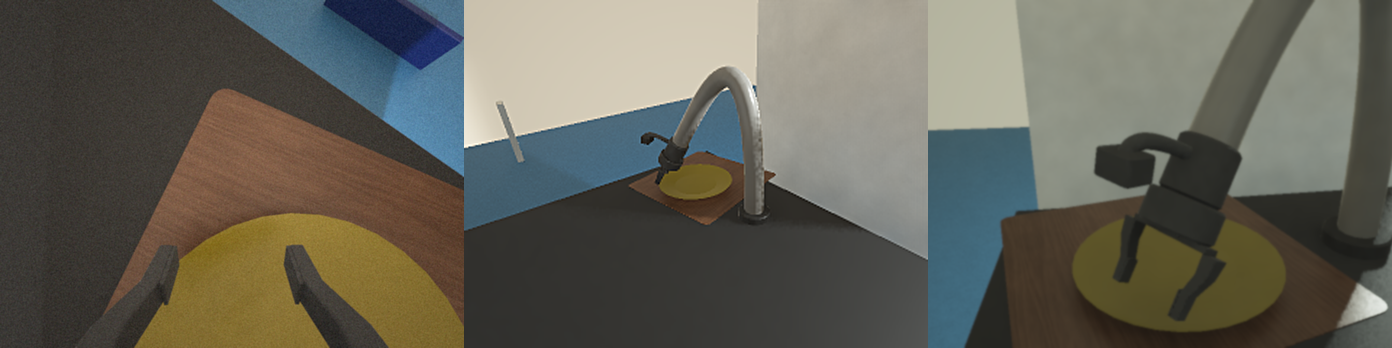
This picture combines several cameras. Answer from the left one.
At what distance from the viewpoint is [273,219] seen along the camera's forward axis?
0.150 meters

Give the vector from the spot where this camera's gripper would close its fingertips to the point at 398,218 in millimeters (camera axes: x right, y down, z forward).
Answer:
(143, -11, 51)

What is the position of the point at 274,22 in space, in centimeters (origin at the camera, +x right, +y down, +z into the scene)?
(25.3, -90.6, 120.4)

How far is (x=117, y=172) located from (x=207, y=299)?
0.124 meters

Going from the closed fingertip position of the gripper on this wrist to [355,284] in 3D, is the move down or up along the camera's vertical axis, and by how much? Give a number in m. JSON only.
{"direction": "down", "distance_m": 0.036}

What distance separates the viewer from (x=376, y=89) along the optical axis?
3.834ft

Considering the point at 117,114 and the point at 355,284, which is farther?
the point at 117,114

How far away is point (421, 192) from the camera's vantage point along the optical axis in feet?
0.583

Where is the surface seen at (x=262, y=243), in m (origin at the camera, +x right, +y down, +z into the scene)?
(0.023, 0.052, 0.151)

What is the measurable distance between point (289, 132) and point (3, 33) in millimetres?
275

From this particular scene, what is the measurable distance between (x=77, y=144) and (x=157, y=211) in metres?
0.091

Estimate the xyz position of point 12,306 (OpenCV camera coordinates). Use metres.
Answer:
(-0.166, 0.100, 0.152)

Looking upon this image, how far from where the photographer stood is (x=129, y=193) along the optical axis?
168 millimetres

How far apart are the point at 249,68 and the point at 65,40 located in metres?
0.171

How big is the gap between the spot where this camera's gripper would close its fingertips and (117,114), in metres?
0.153

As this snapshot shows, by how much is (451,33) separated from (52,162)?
1.631m

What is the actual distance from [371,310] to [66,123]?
292 mm

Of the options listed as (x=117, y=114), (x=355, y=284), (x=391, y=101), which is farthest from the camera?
(x=391, y=101)

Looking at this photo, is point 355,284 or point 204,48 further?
point 204,48

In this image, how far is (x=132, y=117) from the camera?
17.8 cm

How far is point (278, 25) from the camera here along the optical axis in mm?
1202

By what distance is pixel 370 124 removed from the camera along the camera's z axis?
18.6cm

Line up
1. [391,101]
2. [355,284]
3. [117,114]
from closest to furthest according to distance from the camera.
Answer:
[355,284], [117,114], [391,101]

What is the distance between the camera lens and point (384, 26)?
113.0 cm

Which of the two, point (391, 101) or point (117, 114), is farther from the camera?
point (391, 101)

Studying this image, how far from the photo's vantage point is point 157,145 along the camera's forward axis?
0.175m

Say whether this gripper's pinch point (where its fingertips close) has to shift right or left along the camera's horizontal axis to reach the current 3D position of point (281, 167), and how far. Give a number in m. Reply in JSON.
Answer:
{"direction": "right", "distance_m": 0.043}
